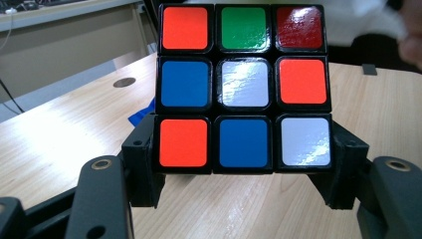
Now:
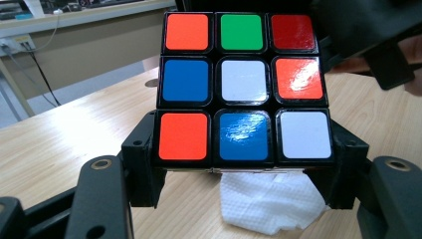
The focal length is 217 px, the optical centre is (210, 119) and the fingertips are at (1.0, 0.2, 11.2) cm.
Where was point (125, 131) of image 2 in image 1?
[95, 135]
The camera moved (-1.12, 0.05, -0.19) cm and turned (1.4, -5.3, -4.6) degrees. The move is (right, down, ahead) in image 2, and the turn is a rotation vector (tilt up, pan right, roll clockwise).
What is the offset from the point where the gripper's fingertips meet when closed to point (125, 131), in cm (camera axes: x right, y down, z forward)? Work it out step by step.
Same point in image 1: (95, 135)
Lens distortion: small
Corrected for the turn = (95, 135) rotated by (-1.4, 5.3, 4.6) degrees = (118, 131)
Parallax in x = 118 − 125 = -7 px, too small to triangulate
Depth ≈ 33.6 cm
Right of the camera = (x − centre x) × depth / focal length = (125 − 210) × 33.6 / 217 = -13.2 cm
Down from the camera = (y − centre y) × depth / focal length = (131 − 119) × 33.6 / 217 = 1.9 cm
From the fingertips = (right, down, depth) − fingertips = (-13.2, 1.9, 33.6) − (1.0, 0.2, 11.2) = (-14.2, 1.7, 22.4) cm
Between the fingers? no
